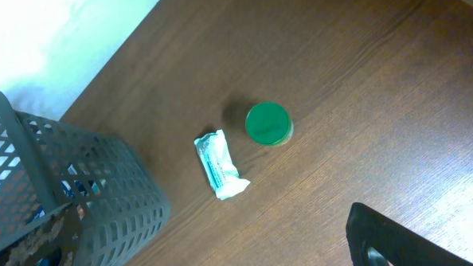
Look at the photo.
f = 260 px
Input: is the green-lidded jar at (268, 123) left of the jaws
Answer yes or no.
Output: No
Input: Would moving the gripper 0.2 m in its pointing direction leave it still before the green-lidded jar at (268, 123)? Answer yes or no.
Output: Yes
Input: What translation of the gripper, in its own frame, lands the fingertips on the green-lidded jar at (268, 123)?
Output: Right 0.078 m, down 0.093 m, forward 0.282 m
